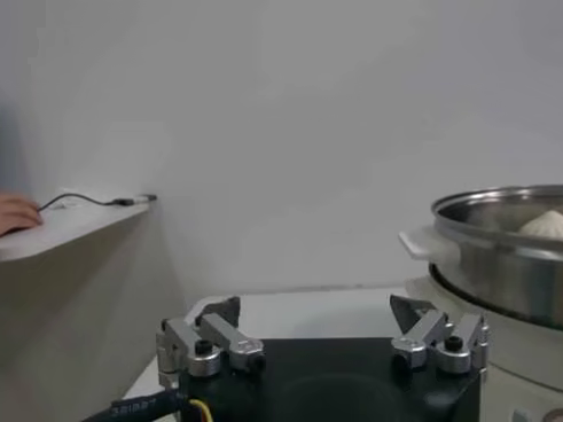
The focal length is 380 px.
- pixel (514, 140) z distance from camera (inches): 26.9
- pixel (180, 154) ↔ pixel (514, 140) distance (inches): 25.2
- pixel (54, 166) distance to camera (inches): 31.4
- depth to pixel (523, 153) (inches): 27.0
